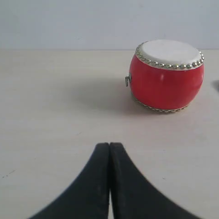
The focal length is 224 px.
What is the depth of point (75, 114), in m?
0.419
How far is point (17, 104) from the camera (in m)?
0.439
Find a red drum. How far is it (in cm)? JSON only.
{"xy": [166, 76], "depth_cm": 37.6}
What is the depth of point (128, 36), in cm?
65.8
